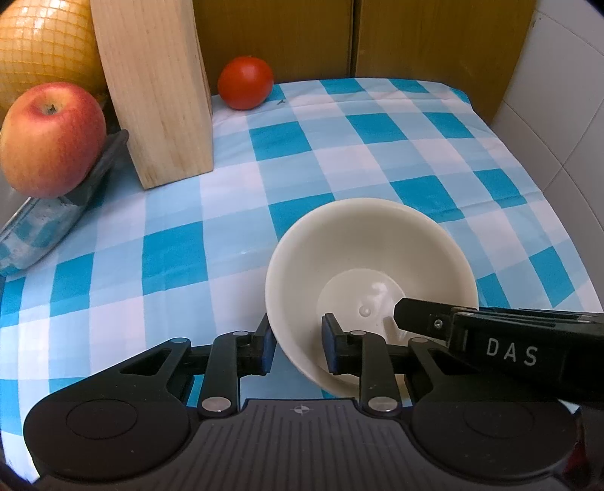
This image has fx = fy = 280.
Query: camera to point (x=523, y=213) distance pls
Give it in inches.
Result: Around 9.2 in
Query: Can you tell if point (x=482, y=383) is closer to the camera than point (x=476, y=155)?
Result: Yes
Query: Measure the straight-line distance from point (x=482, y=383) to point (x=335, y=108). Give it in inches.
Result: Around 12.9 in
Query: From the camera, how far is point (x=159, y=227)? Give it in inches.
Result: Around 8.7 in
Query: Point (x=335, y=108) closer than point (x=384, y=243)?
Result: No
